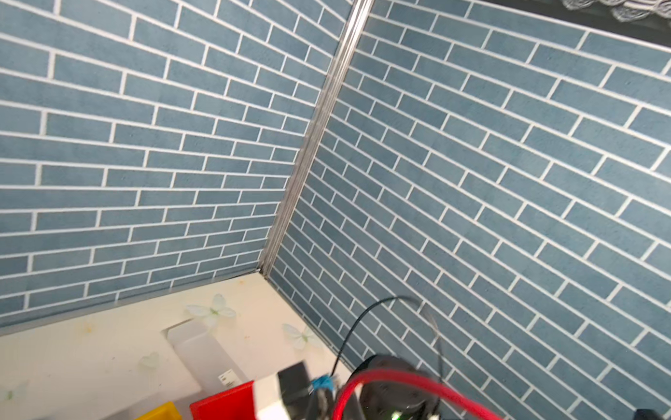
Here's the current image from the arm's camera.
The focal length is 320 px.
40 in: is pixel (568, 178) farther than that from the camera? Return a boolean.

False

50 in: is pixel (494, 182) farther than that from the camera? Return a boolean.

False

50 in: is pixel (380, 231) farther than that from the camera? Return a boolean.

False

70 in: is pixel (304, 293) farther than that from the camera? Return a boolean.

False

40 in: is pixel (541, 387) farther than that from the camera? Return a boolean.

False

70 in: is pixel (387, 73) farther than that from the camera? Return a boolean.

False

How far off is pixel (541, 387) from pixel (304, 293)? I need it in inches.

23 in

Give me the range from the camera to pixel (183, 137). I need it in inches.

25 in

